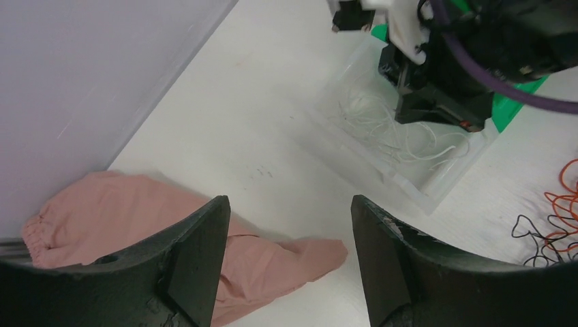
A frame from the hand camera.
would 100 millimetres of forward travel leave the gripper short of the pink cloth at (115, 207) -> yes
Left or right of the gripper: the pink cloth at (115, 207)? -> left
